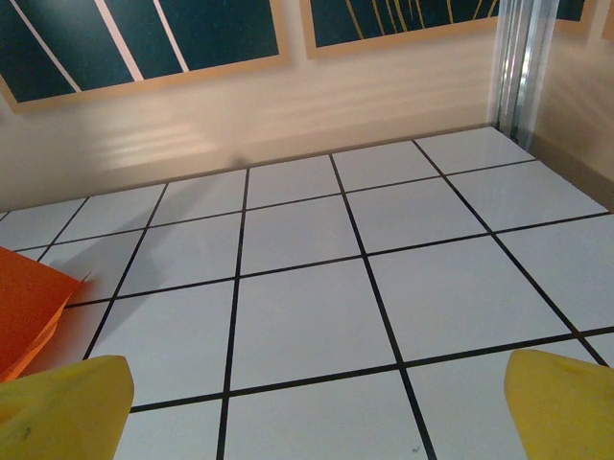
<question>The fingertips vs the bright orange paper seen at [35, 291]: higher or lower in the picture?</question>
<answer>Lower</answer>
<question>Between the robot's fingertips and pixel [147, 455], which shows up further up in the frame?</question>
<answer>The robot's fingertips</answer>
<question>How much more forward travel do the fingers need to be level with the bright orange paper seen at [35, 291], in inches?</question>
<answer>Around 6.3in</answer>
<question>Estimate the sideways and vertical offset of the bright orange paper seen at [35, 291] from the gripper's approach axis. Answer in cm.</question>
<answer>Left by 20.3cm and down by 8.9cm</answer>
